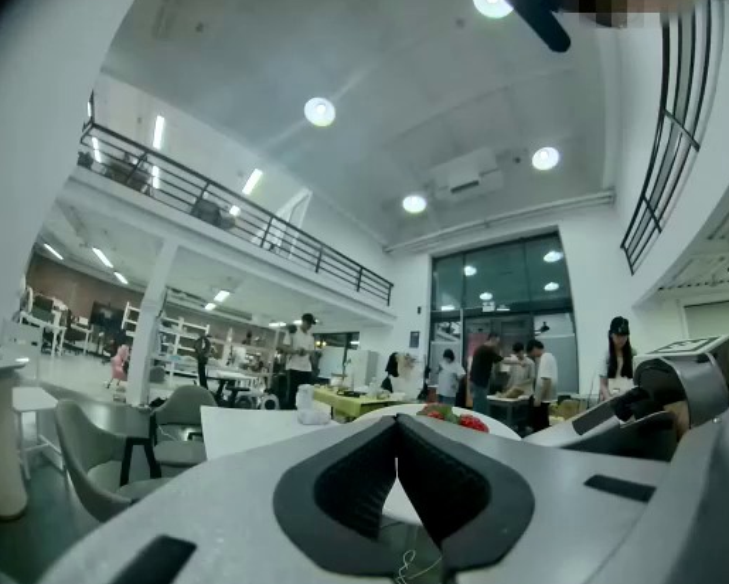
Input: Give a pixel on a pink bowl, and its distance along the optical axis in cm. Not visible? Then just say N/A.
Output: N/A
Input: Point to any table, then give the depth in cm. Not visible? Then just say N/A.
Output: (262, 430), 85 cm
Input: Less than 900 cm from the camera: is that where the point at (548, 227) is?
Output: Yes
